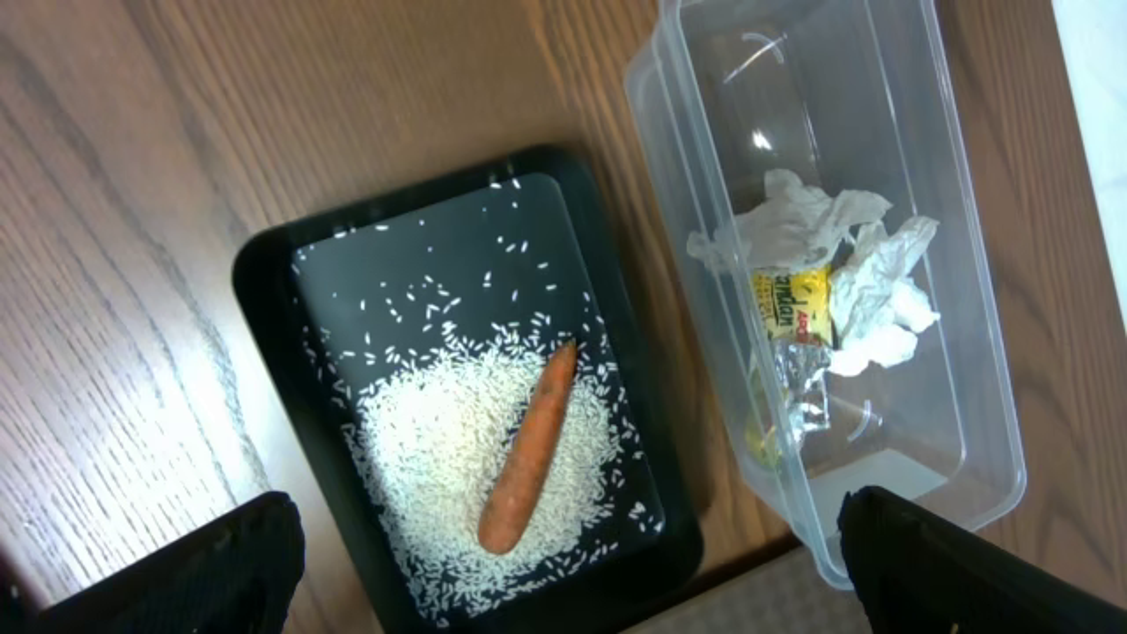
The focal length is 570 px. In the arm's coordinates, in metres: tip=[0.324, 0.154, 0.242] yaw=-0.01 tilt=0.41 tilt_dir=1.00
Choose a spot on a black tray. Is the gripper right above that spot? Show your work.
Black tray: at (323, 263)
Spot straight below the gripper: (468, 327)
Offset right in the image: about -0.080 m
Offset up in the image: about 0.037 m
Image right, in the arm's axes = (cos(yaw), sin(yaw)) = (cos(-0.01), sin(-0.01)) = (1.000, -0.010)
Image up, in the arm's axes = (-sin(yaw), cos(yaw)) = (0.010, 1.000)
Move = offset right * image right + offset up * image up = -0.080 * (1.000, -0.010) + 0.037 * (0.010, 1.000) = (-0.080, 0.038) m
Target = tip + move = (0.324, 0.154) + (-0.080, 0.038) = (0.244, 0.192) m
Length of the move = sqrt((-0.080)^2 + 0.038^2) = 0.089 m
Lined up (within 0.02 m)? 0.089 >= 0.02, so no
